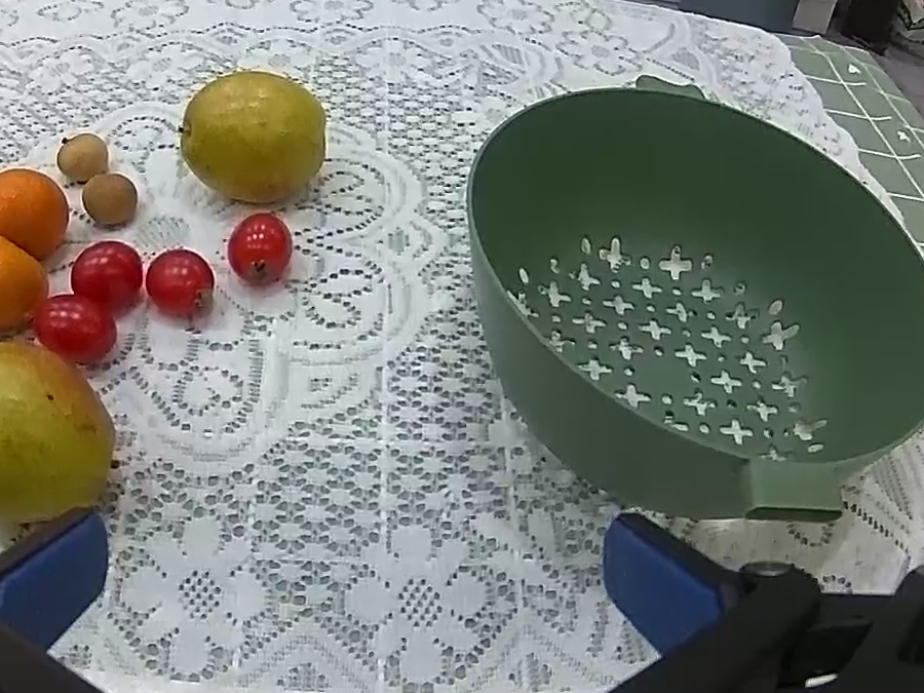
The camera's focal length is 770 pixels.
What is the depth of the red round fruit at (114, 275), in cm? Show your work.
Actual size ≈ 3.1 cm
Endpoints: (78, 256), (141, 290)
Size in the image = √((141 − 78)² + (290 − 256)²) = 72 px
Depth = focal length × actual size ÷ size in the image = 770 × 3.1 ÷ 72 = 33.2 cm
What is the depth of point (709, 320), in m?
0.335
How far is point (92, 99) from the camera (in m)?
0.447
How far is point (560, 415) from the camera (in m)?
0.229
